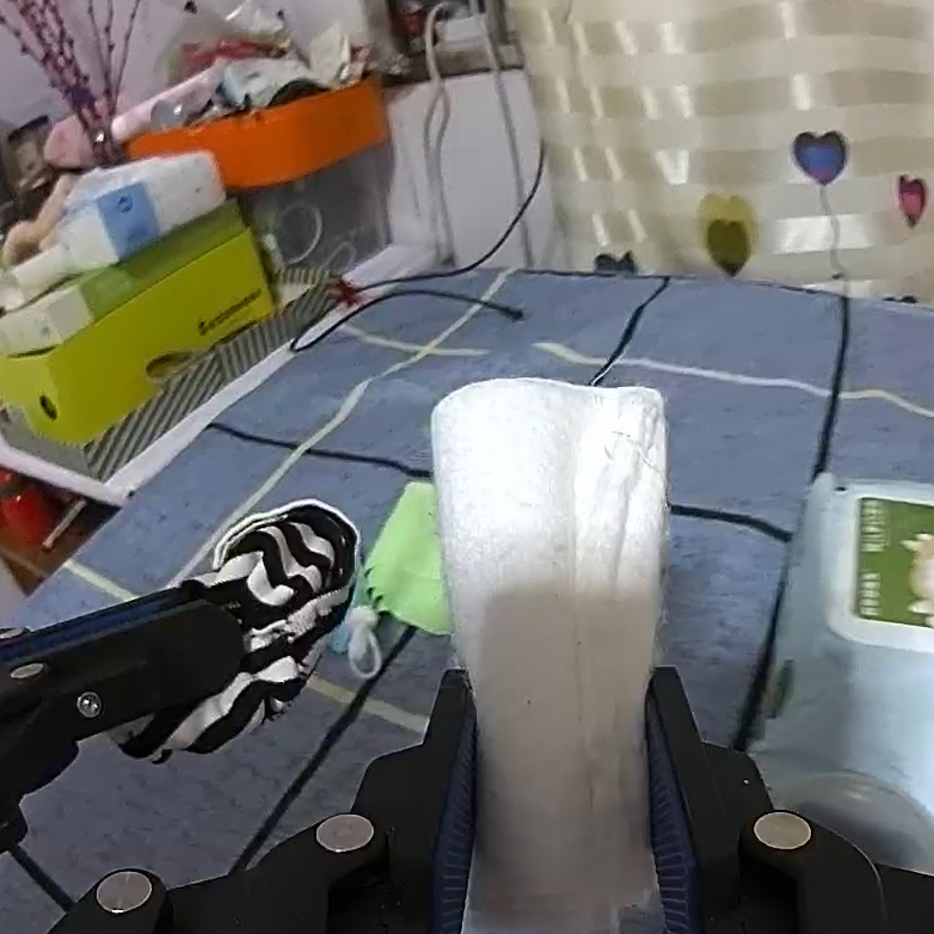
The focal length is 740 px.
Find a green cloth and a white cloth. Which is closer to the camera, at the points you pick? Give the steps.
Green cloth: at (406, 559), depth ≈ 36.9 cm
White cloth: at (552, 479), depth ≈ 12.6 cm
Compare the depths: 12.6 < 36.9
Answer: white cloth
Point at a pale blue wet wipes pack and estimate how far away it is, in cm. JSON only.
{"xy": [897, 679], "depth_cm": 21.2}
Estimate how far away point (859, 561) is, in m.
0.252
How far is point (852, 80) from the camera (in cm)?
49.8
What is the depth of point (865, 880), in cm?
6.8
